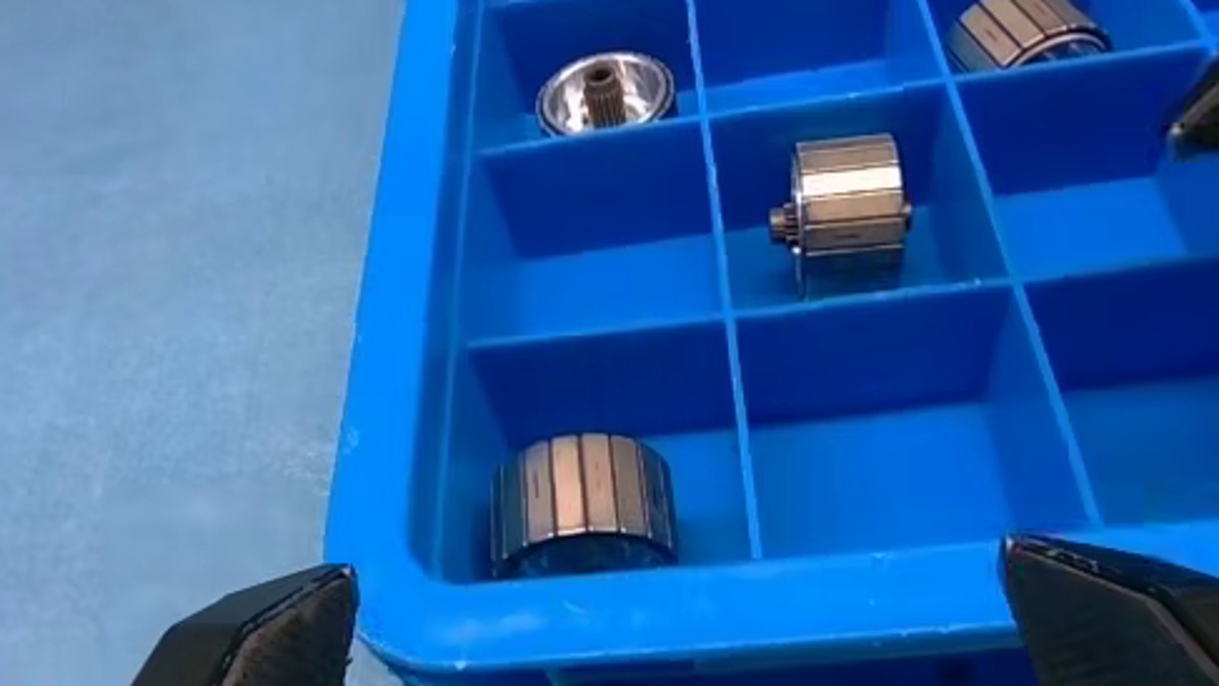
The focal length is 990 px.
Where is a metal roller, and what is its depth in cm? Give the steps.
Pixel: (579, 499)
Opposite edges: (494, 507), (671, 499)
Size in the image = sqrt((671 - 494)**2 + (507 - 499)**2) = 177 px
Real size ~ 3.1 cm
Distance from the camera = focal length * real size / size in the image = 990 * 3.1 / 177 = 17.3 cm
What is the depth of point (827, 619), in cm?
12.6
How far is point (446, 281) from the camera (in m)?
0.18
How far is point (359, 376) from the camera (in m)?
0.16
